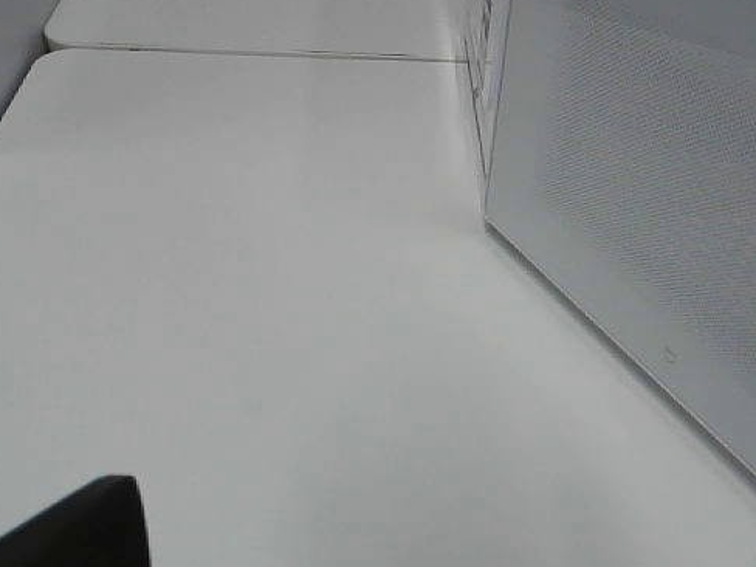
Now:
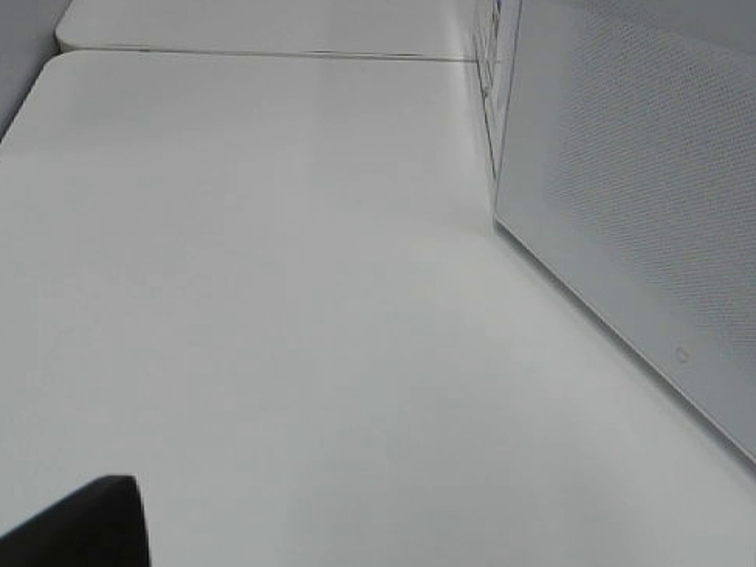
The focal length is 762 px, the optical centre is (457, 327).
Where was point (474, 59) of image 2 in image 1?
[465, 60]
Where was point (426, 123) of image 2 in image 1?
[417, 123]
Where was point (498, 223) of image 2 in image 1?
[488, 225]
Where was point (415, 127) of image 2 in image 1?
[406, 128]
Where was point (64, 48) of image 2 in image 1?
[52, 47]
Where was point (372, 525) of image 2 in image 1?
[361, 527]
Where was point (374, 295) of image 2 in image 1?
[364, 295]
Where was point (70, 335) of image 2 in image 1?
[57, 335]
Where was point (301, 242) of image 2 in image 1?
[290, 242]
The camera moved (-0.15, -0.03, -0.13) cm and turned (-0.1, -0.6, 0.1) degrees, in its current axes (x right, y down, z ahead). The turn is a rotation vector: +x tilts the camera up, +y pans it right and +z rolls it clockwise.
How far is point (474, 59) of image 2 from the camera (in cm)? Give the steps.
Same point in image 1: (465, 60)
Lens distortion: small
Without the rotation = (465, 60) rotated by (0.1, 0.6, -0.1) degrees = (473, 58)
Shift in x = 473 - 474 = -1 px, too small to triangulate
Estimated depth ≈ 66.3 cm
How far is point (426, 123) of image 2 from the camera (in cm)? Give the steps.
Same point in image 1: (417, 123)
Lens distortion: small
Without the rotation = (417, 123) rotated by (0.1, 0.6, -0.1) degrees = (425, 122)
Shift in x = 425 - 426 = -1 px, too small to triangulate
Estimated depth ≈ 59.6 cm
